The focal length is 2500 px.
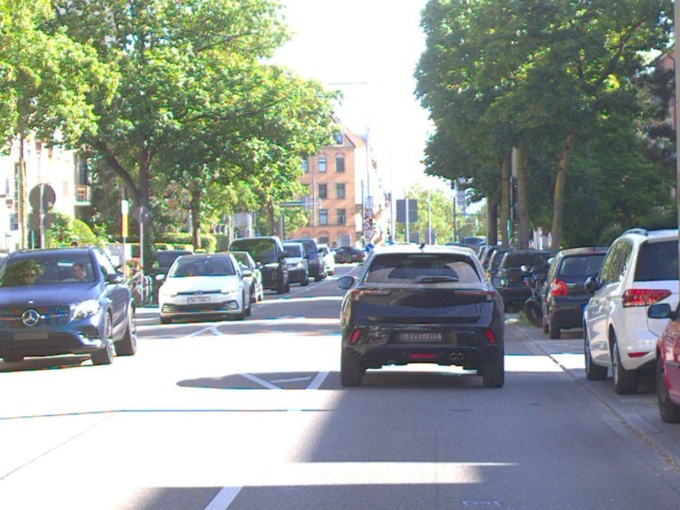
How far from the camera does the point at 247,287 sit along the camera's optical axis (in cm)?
5297

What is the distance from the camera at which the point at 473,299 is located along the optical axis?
1027 inches

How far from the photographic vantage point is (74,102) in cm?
5287

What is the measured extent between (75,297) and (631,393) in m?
10.1

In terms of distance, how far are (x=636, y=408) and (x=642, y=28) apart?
996 inches

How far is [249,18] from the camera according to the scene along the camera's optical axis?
246ft

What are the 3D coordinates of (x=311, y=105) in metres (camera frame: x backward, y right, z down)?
(-76.18, -0.85, -4.51)

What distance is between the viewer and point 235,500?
49.9 ft

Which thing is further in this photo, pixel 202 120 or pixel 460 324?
pixel 202 120

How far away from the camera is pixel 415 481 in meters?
16.5

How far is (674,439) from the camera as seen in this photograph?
64.8 ft

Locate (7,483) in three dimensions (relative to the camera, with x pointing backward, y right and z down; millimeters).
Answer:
(-16423, -2165, 1480)

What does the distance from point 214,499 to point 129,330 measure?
60.9ft

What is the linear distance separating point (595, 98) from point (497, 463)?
29.9 metres

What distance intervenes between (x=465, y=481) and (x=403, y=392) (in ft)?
32.2

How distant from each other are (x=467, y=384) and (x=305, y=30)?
4889 centimetres

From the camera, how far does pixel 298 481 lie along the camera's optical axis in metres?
16.5

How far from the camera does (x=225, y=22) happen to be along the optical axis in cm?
7687

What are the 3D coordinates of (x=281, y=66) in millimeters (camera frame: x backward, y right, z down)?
(-74493, -1720, -5567)
